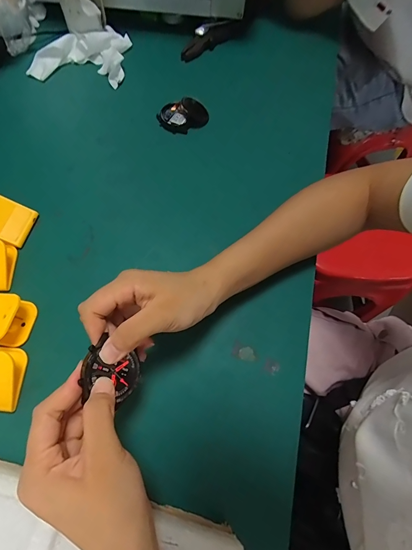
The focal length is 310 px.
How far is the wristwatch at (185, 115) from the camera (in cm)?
41.9
